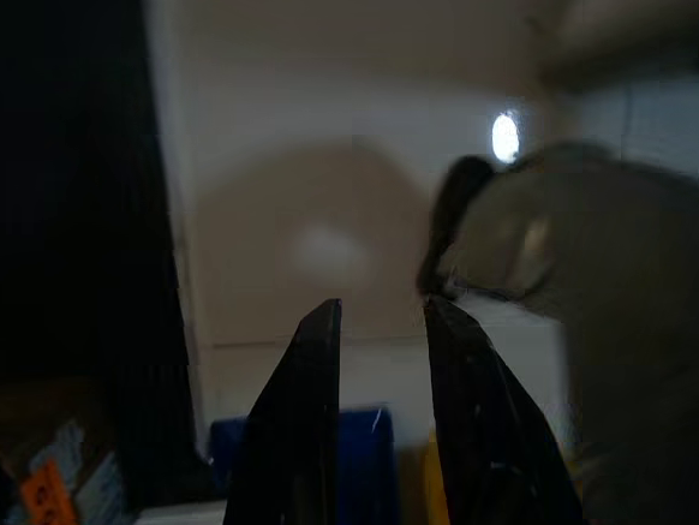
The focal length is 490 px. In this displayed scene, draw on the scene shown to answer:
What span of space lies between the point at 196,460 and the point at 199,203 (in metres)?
0.371

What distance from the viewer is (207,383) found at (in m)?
0.679

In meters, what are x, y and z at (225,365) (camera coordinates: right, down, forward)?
(-0.171, 0.142, 0.674)

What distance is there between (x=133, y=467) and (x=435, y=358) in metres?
0.740

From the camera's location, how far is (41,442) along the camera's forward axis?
0.545 m

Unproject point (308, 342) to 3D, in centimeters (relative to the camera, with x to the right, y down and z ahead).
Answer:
(-0.7, 1.4, 8.6)

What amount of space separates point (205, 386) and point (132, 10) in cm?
47.3

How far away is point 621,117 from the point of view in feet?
1.990

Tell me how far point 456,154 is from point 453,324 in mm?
544

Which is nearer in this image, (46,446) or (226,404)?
(46,446)

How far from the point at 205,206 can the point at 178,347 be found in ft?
0.651

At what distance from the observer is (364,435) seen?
2.282 ft

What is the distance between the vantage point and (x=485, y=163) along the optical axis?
606 millimetres

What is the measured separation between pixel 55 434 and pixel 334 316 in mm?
607

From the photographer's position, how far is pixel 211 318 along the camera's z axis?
656 mm

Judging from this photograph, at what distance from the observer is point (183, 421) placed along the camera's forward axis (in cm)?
68.9

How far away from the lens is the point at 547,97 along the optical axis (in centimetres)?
58.5

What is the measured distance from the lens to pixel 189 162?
0.599 metres

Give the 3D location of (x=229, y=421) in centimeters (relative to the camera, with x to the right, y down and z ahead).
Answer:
(-17.0, 22.5, 69.4)
